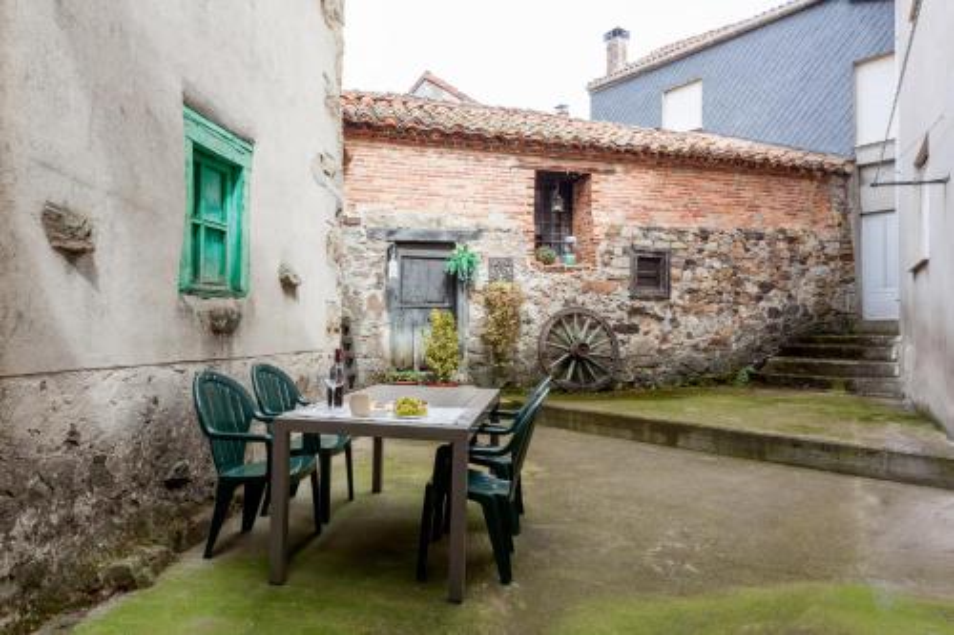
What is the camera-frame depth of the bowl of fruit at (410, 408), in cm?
260.2
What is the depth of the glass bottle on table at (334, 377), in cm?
281.6
